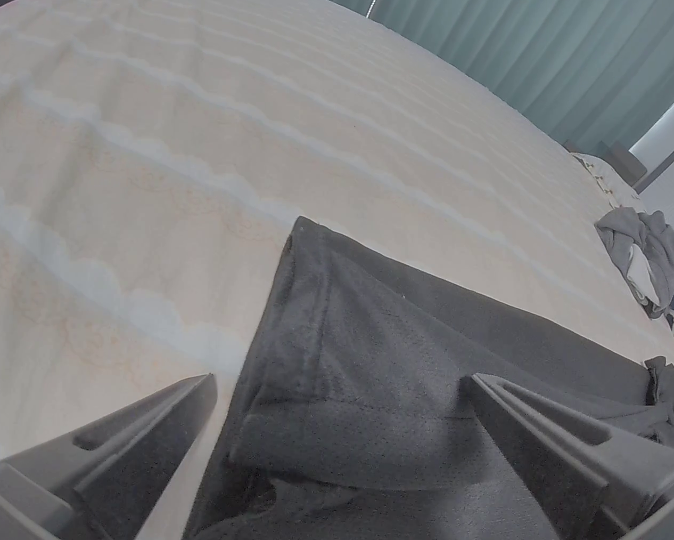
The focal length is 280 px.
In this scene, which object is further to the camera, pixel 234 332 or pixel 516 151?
pixel 516 151

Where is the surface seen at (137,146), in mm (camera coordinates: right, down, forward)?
(-112, -66, 124)

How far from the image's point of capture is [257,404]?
88 millimetres

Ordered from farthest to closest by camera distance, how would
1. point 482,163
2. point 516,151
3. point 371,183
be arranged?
1. point 516,151
2. point 482,163
3. point 371,183

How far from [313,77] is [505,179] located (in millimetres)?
266

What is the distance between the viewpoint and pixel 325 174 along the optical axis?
0.172m

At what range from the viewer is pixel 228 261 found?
0.115m

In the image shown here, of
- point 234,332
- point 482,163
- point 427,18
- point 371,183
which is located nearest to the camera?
point 234,332

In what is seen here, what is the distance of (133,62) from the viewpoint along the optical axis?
158mm

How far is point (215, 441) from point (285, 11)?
2.243 ft

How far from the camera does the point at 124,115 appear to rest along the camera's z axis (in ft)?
0.428

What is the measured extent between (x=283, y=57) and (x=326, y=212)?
23.5 centimetres

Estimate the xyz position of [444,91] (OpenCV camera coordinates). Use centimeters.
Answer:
(22.0, -35.9, 47.0)

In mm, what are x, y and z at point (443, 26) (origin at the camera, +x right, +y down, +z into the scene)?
(527, -1187, 1006)

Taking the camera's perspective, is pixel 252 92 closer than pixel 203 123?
No

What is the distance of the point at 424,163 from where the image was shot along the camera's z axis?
23.5cm

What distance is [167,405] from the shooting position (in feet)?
0.217

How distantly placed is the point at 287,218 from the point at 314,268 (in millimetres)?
34

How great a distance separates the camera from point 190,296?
101 millimetres

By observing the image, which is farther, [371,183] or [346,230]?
[371,183]

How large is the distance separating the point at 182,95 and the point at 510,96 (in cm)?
165.8

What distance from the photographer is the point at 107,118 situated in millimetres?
123

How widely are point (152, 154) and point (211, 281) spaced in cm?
8.5
